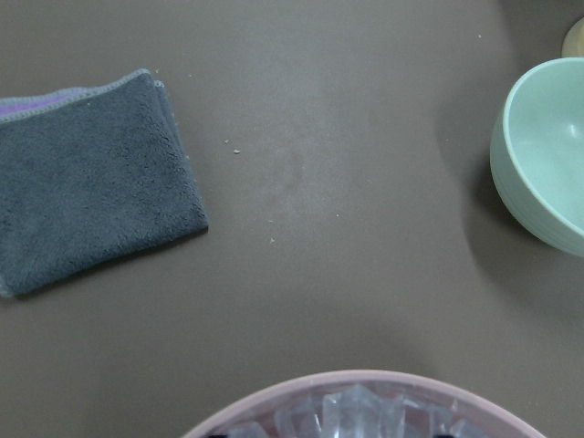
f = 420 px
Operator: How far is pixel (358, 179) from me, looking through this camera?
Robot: 28.8 centimetres.
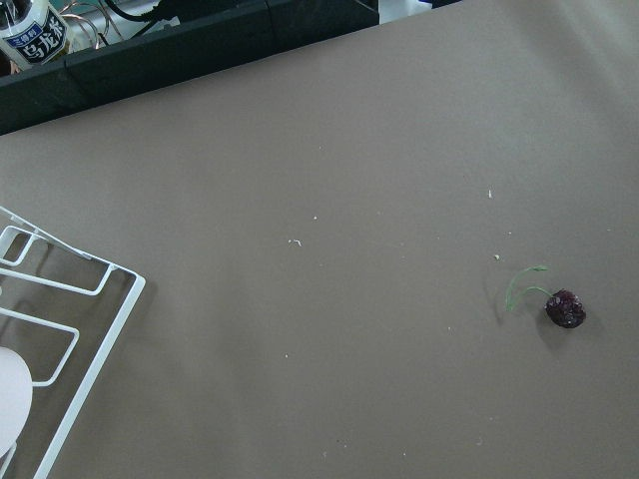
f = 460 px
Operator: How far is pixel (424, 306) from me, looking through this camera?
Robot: 35.7 centimetres.
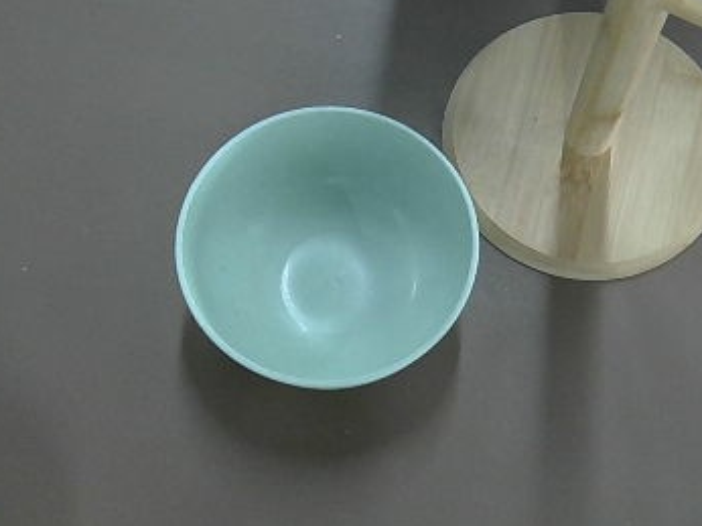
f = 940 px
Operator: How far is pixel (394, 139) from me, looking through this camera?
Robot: 44.4 centimetres.
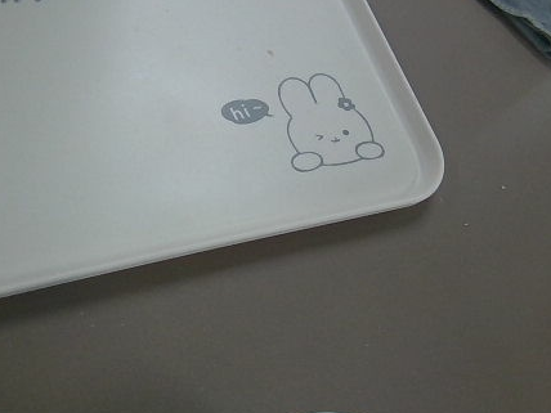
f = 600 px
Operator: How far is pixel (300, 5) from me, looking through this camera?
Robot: 38.7 centimetres.
